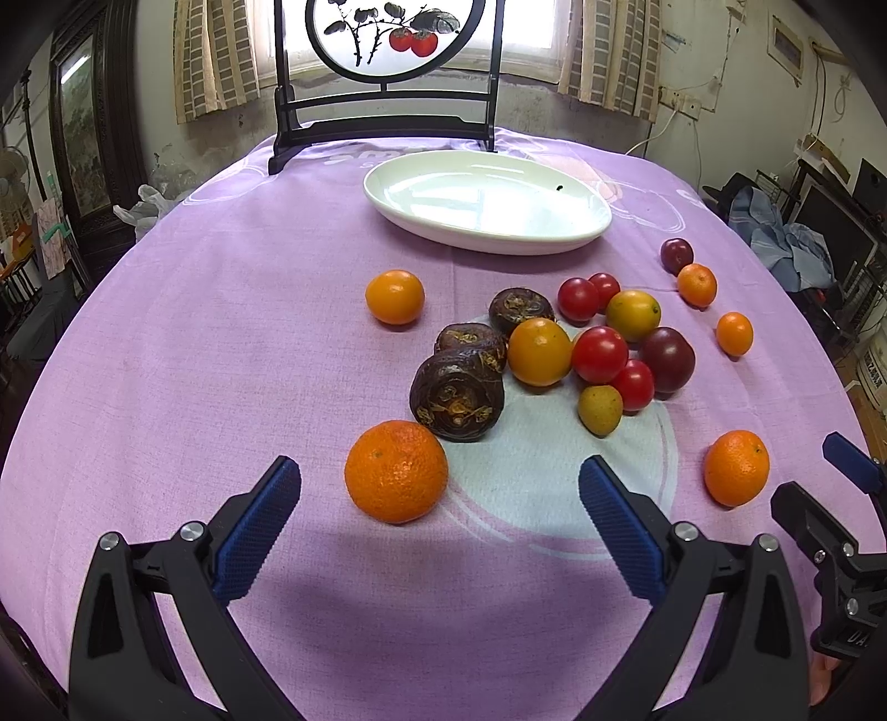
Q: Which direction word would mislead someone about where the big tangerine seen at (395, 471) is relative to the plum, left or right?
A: Right.
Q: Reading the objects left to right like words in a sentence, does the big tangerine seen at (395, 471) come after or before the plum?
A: Before.
